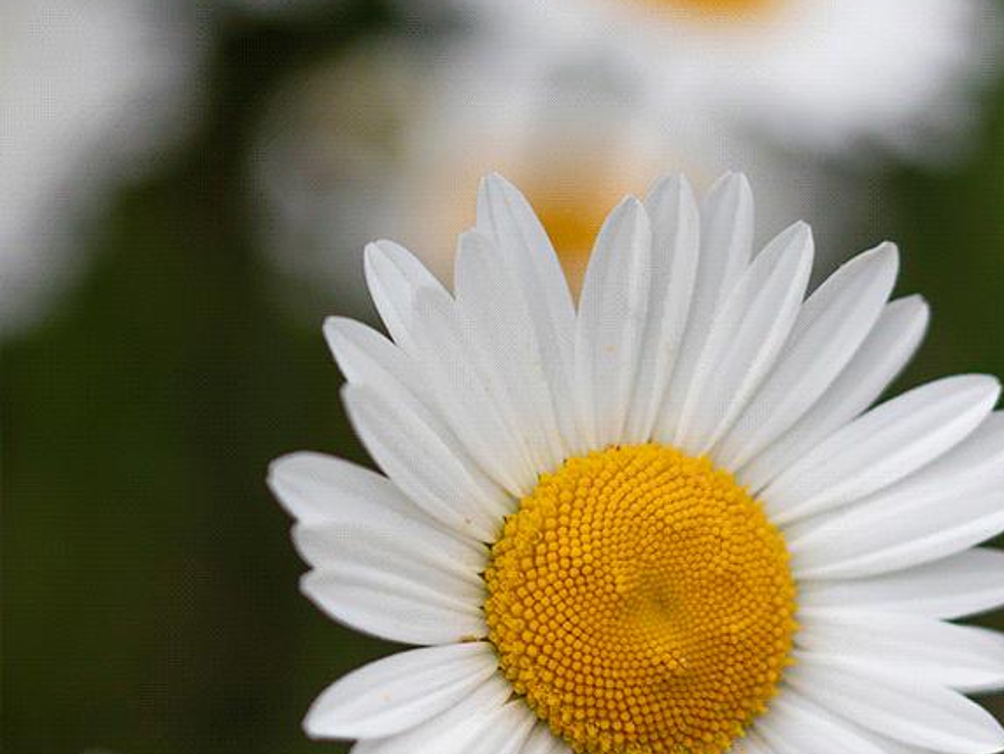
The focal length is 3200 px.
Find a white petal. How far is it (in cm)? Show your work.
Pixel: (664, 298)
Endpoints: (643, 439), (682, 179)
Apparent size = √((682 - 643)² + (439 - 179)²) = 263 px
Real size ≈ 1.5 cm
Distance = focal length × real size / apparent size = 3200 × 1.5 / 263 = 18.3 cm
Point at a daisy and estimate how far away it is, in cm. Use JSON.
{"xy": [657, 576], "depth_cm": 18.3}
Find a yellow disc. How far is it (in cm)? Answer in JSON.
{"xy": [640, 607], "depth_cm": 18.4}
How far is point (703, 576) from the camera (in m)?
0.18
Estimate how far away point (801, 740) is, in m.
0.18
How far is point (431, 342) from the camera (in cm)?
17.6
